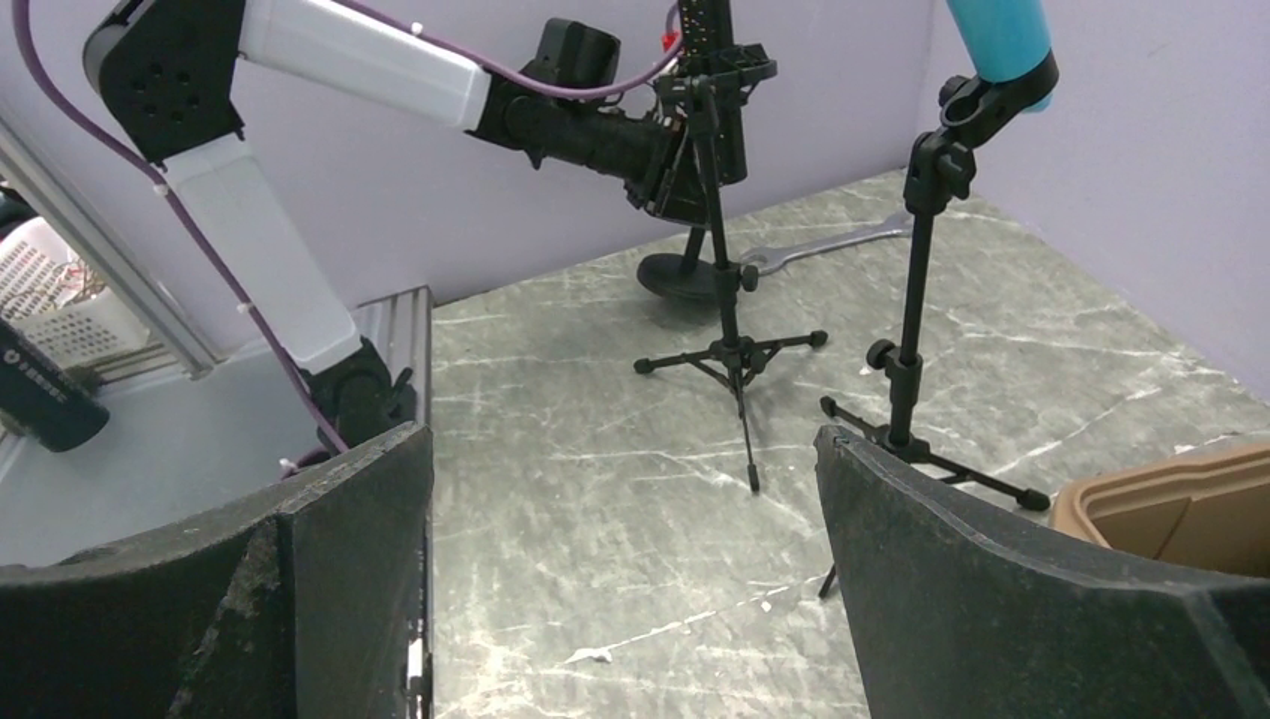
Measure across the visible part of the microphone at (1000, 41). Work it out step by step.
Real span: about 3.8 cm
Edge pixels: (963, 41), (1050, 41)
Span in the image = 1050 - 963 = 87 px
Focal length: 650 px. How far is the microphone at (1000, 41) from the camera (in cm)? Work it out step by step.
Depth = focal length * real span / span in the image = 650 * 3.8 / 87 = 28.4 cm
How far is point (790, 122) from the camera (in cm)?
85.5
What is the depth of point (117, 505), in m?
0.678
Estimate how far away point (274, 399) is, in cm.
76.0
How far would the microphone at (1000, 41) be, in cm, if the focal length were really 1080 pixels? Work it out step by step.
Depth = focal length * real span / span in the image = 1080 * 3.8 / 87 = 47.2 cm
